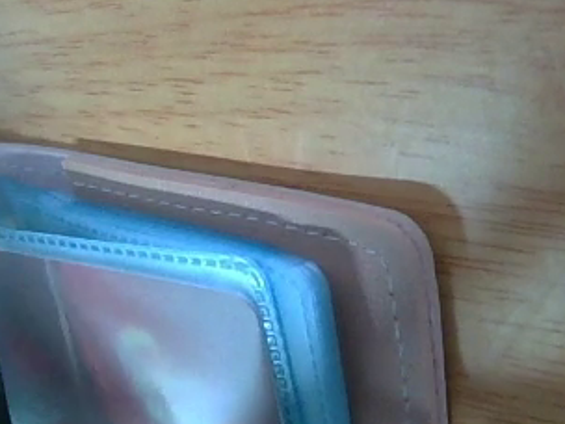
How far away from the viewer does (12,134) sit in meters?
0.118

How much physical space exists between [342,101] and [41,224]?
5.7 centimetres

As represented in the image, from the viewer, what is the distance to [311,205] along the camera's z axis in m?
0.082

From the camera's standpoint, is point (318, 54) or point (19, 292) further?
point (19, 292)

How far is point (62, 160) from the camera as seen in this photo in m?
0.110

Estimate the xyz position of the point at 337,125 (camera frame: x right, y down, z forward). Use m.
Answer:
(0.006, -0.009, 0.077)

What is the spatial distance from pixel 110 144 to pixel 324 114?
1.48 inches

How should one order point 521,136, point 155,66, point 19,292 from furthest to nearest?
point 19,292 → point 155,66 → point 521,136

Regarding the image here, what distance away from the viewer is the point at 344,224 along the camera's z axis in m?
0.080

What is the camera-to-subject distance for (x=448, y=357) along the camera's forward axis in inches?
3.19

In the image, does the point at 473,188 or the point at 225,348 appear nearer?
the point at 473,188

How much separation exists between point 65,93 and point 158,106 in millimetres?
18

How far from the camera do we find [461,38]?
64 mm

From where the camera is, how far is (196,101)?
0.290 ft

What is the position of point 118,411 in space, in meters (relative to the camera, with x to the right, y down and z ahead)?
(-0.026, 0.031, 0.115)

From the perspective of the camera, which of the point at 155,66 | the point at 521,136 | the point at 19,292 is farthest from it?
the point at 19,292

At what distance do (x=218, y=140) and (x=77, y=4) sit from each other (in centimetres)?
2.5

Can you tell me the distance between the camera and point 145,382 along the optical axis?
10.5cm

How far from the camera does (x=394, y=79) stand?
7.0 centimetres

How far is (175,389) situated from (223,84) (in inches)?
1.70

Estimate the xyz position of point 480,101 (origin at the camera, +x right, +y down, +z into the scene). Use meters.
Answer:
(0.018, -0.010, 0.065)
